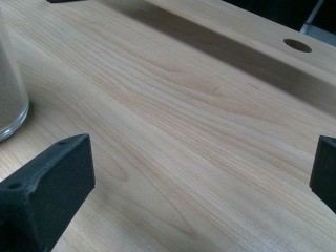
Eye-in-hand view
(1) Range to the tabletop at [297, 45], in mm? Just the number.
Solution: 448
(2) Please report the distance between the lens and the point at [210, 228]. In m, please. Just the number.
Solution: 0.16
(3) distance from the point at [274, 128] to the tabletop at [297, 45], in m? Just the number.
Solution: 0.29
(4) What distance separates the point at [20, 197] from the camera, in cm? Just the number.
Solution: 6
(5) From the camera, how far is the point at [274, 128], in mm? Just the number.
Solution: 253
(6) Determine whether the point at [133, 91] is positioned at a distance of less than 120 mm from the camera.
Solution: no
